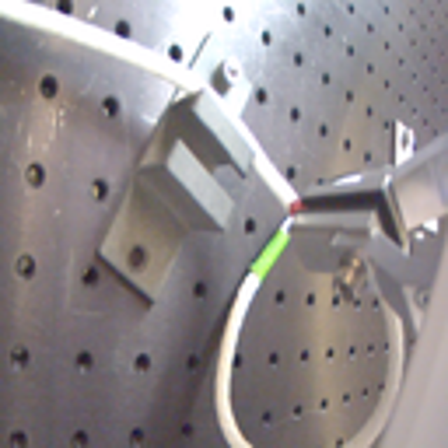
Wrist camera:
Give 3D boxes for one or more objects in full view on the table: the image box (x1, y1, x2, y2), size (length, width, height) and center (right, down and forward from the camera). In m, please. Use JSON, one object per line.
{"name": "gray metal bracket", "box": [98, 35, 252, 301], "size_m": [0.084, 0.028, 0.028], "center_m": [-0.011, -0.019, 0.137]}

